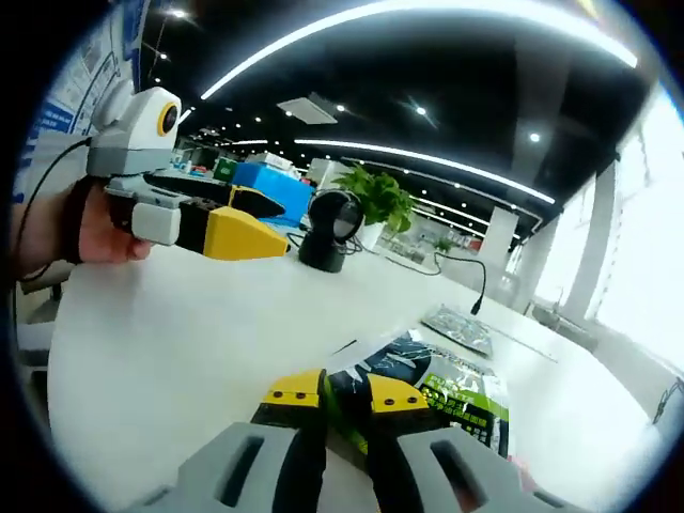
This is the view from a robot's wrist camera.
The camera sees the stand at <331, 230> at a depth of 35.6 cm.
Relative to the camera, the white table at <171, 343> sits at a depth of 10.0 cm.
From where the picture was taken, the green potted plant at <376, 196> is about 81.0 cm away.
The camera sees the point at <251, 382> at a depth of 10.7 cm.
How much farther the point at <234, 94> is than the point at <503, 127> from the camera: 119.9 cm.
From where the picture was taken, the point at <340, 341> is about 18.5 cm away.
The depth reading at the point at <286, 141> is 509.5 cm.
